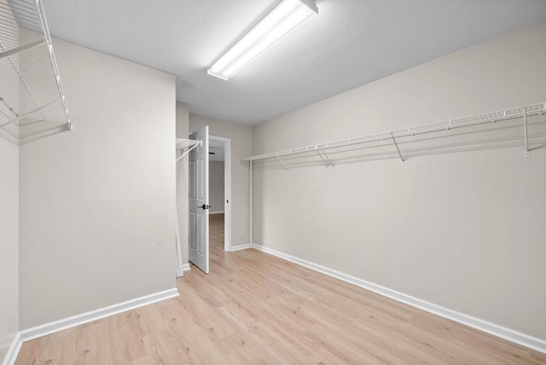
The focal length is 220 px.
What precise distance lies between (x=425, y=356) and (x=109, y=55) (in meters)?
3.66

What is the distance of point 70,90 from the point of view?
194 cm

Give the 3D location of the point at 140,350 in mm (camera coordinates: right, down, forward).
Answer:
(-991, 1252, 1676)

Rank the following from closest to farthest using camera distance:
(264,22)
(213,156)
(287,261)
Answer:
(264,22) → (287,261) → (213,156)

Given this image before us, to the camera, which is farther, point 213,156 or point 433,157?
point 213,156

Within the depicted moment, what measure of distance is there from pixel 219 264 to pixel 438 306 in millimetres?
2729

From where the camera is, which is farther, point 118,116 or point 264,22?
point 118,116

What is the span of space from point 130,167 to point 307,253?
2.58 metres

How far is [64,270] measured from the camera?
6.22 ft

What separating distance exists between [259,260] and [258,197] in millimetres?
1174

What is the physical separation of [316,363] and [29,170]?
262cm

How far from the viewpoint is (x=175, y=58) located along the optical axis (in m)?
2.17

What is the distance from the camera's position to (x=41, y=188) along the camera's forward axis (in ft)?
5.95

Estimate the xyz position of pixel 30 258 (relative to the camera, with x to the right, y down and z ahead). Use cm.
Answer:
(-191, 60, 177)

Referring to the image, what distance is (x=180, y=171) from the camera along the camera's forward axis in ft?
10.8

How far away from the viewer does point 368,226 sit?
2672 millimetres

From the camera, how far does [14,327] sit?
1623 mm

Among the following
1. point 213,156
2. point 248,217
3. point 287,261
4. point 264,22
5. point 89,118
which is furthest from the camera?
point 213,156

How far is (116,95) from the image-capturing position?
84.8 inches

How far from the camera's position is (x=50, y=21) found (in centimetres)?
168

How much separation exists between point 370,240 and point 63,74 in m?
3.44

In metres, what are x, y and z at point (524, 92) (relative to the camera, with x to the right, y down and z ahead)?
(1.98, -0.71, 1.76)
